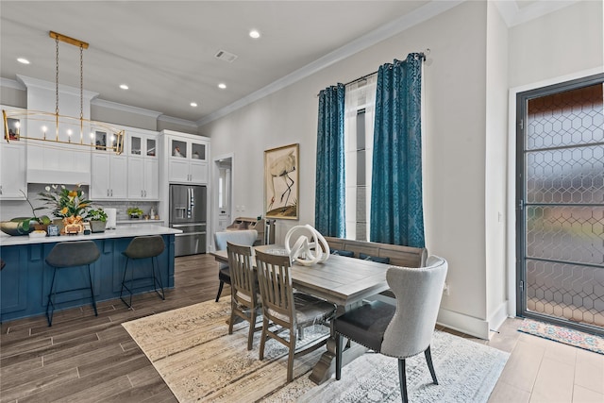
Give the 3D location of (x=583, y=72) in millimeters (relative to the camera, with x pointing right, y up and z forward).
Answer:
(2678, 1229, 2650)

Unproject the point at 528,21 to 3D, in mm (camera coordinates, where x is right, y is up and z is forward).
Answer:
(2418, 1921, 2971)

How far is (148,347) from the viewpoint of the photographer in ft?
8.00

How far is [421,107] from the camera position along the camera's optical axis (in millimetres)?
2957

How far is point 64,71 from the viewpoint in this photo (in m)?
4.40

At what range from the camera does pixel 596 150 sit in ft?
8.77

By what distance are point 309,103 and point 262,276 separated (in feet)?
9.89

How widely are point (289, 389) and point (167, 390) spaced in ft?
2.72

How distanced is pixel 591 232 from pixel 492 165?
1.15 meters

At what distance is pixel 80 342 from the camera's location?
8.34 feet

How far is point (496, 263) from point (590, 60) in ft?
6.92

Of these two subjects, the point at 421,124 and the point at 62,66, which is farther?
the point at 62,66

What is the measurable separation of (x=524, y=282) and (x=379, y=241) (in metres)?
1.61

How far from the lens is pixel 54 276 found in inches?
121

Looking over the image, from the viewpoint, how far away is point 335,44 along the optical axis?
12.1 feet

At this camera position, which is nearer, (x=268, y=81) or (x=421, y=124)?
(x=421, y=124)

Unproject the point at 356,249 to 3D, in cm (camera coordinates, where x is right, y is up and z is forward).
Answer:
(66, -58, 338)

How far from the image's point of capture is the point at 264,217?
5.08 meters

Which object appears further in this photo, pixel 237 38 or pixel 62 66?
pixel 62 66

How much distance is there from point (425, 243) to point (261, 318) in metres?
1.91

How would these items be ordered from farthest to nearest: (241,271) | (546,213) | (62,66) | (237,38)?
(62,66) > (237,38) > (546,213) > (241,271)

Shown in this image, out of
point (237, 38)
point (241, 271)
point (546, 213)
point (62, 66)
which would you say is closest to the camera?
point (241, 271)

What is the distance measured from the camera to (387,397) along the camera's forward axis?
182 cm
